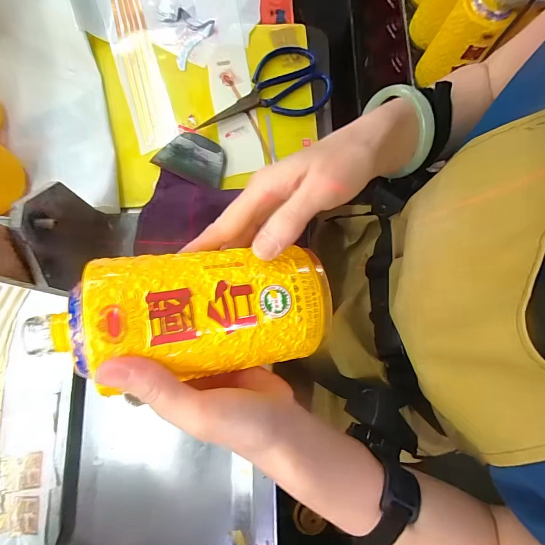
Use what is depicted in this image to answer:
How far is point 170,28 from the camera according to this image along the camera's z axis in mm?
436

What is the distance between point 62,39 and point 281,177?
41.4 centimetres

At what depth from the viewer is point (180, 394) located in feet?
0.589

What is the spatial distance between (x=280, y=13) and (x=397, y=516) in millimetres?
574

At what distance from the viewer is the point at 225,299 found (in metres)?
0.199

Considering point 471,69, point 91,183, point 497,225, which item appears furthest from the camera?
point 91,183

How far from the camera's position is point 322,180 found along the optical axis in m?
0.206

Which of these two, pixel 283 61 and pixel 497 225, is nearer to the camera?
pixel 497 225

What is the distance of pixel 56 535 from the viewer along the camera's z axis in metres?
0.308

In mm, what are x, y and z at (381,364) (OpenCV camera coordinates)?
(126, 107, 385)

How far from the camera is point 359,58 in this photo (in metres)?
0.869

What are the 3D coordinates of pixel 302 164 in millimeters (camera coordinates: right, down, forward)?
(19, -70, 215)

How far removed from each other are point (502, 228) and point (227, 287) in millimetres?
161

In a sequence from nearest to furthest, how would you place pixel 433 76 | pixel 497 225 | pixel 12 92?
pixel 497 225
pixel 12 92
pixel 433 76

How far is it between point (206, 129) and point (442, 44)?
457mm

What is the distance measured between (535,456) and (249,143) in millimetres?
384

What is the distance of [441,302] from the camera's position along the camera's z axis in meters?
0.218

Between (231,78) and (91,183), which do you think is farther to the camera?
(231,78)

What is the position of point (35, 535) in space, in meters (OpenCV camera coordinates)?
(-0.223, 0.248, 0.305)

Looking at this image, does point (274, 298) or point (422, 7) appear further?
point (422, 7)

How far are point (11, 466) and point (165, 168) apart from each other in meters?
0.353

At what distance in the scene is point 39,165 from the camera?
390 millimetres

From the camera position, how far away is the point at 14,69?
42.3 cm
